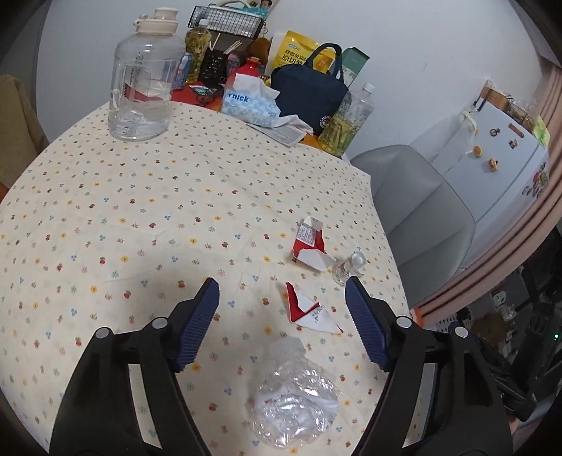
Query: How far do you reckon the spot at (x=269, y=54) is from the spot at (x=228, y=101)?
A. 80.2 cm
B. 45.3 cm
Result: B
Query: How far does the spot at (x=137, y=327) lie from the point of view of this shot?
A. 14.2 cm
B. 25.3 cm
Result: A
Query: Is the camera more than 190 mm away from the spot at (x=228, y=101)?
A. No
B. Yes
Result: B
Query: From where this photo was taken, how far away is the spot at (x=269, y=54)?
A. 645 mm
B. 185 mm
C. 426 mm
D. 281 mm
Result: A
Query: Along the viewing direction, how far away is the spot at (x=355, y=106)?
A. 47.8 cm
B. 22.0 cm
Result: A
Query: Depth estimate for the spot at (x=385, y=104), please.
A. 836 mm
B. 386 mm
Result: A
